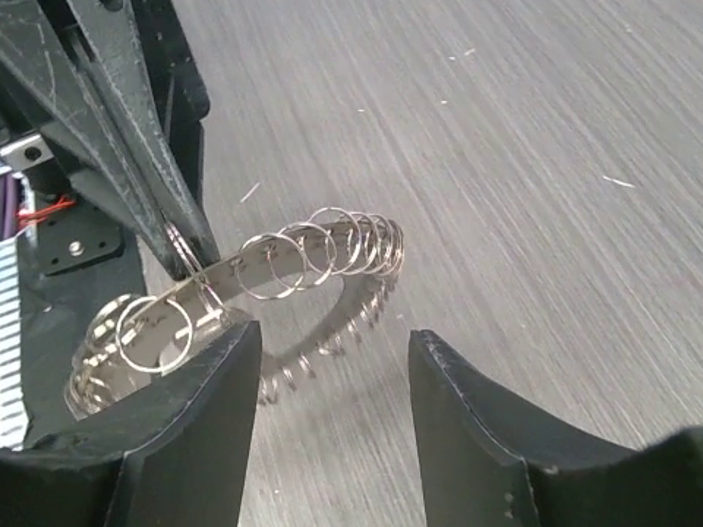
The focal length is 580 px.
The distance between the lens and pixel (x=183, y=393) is 10 cm.
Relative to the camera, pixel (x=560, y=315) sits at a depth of 40 cm.
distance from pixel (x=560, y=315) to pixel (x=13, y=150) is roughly 41 cm
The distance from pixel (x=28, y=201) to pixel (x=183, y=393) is 49 cm.
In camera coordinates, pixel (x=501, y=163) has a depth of 47 cm.
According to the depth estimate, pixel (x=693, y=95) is 48 cm from the camera.
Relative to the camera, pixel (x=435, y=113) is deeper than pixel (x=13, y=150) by 9 cm.
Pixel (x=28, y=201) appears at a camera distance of 50 cm.
